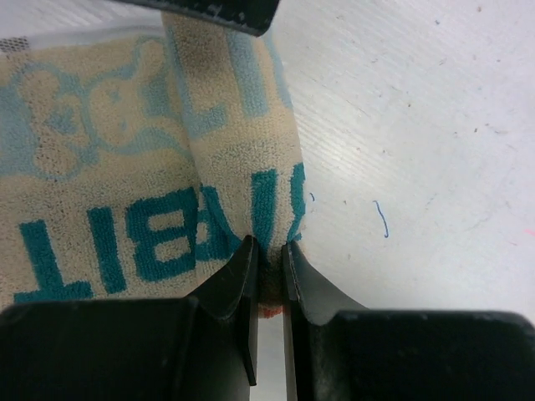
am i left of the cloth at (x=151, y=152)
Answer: no
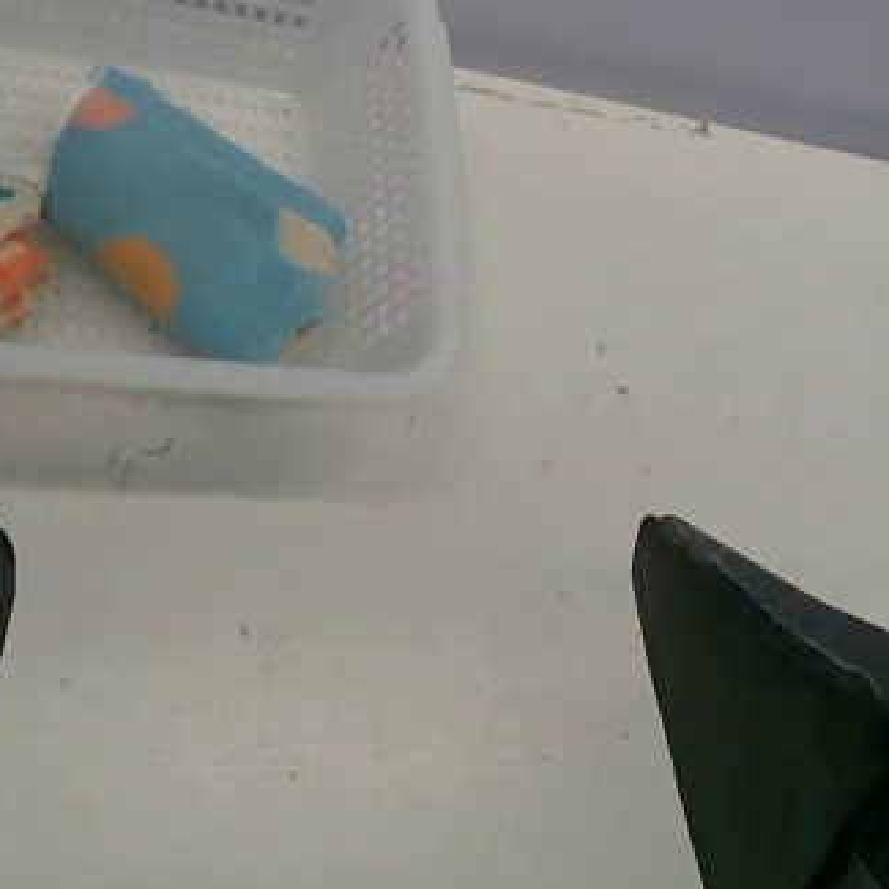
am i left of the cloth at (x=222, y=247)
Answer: no
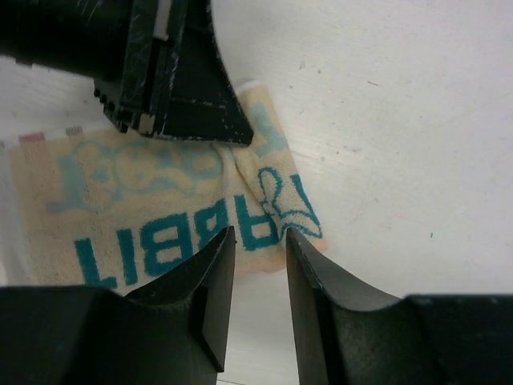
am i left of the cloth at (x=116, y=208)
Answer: no
